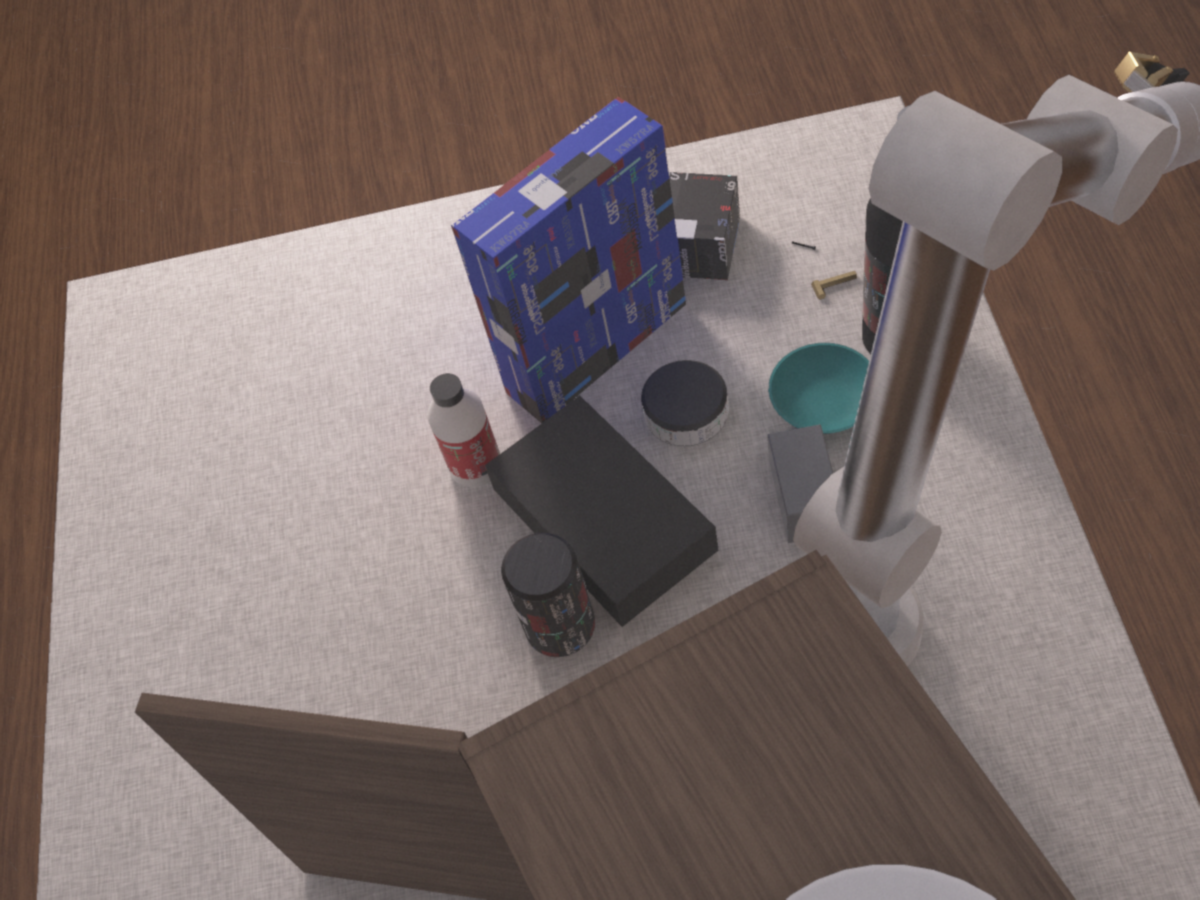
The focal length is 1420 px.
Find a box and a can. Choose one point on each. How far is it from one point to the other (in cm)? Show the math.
Box: at (604, 508), depth ≈ 132.1 cm
Can: at (685, 403), depth ≈ 138.8 cm
Difference in the image plane ≈ 12.7 cm
Depth difference = 138.8 - 132.1 = 6.7 cm
Distance = √(difference in the image plane² + depth difference²) = √(12.7² + 6.7²) = 14.4 cm
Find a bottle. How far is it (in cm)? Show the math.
Position in the image: (461, 430)
Edge pixels: (436, 439), (487, 420)
Span in pixels = √((487 - 436)² + (439 - 420)²) = 54 px
Real span ≈ 5.2 cm
Distance = focal length × real span / span in pixels = 1420 × 5.2 / 54 = 136.7 cm
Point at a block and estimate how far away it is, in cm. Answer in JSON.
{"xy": [797, 470], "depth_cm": 130.9}
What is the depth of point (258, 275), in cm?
160.1
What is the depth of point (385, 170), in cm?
291.3
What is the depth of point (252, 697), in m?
1.32
